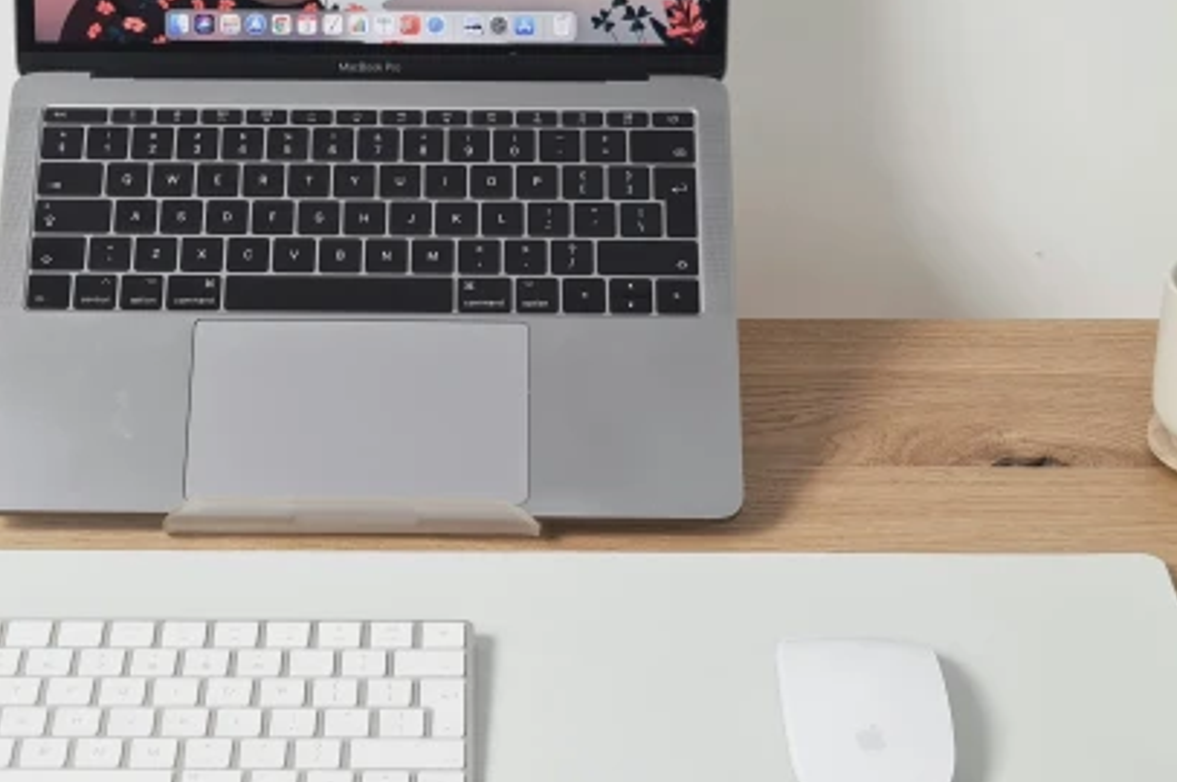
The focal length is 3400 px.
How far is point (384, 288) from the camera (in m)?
1.381
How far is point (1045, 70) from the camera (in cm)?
151.9
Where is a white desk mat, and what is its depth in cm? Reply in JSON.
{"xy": [563, 768], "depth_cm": 119.3}
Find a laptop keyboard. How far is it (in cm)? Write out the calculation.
Location: (363, 212)
Endpoints: (33, 212), (694, 212)
Apparent size = 694 - 33 = 661 px
Real size: about 27.2 cm
Depth = focal length * real size / apparent size = 3400 * 27.2 / 661 = 139.9 cm
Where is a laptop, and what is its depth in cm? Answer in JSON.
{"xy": [366, 47], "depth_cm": 142.1}
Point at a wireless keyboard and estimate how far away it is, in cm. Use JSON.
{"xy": [76, 716], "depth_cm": 120.2}
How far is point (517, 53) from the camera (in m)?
1.421
